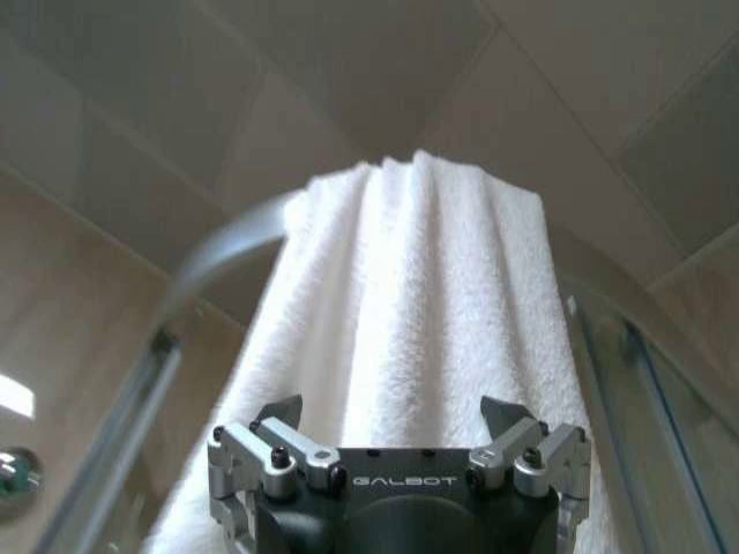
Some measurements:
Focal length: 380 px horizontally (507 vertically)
Q: So how far is pixel (107, 519) from pixel (551, 88) (mm)? Digits only.
A: 795
Q: please estimate depth for pixel (703, 252)
Give it in mm. Digits only.
A: 784
Q: distance camera pixel (239, 159)
Give it in mm. Digits only.
A: 816
